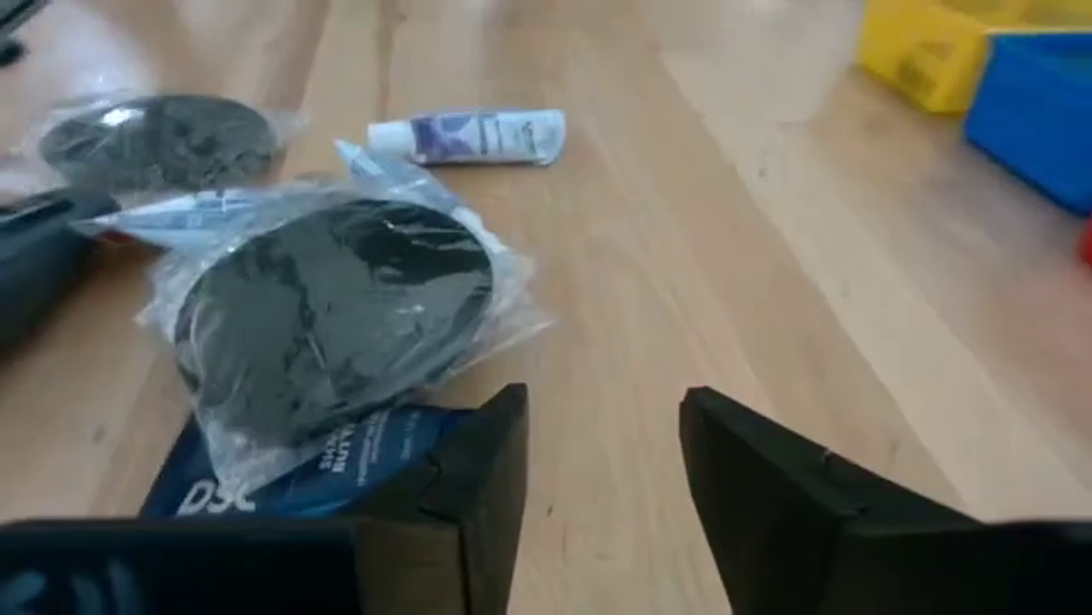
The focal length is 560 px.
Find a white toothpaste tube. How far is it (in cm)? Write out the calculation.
Location: (483, 137)
Edge pixels: (367, 137), (563, 137)
Size in the image = 563 - 367 = 196 px
Physical size: about 9.6 cm
Distance = focal length * physical size / size in the image = 560 * 9.6 / 196 = 27.4 cm
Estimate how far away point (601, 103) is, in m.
0.34
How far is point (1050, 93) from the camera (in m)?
0.29
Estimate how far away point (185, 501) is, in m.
0.15
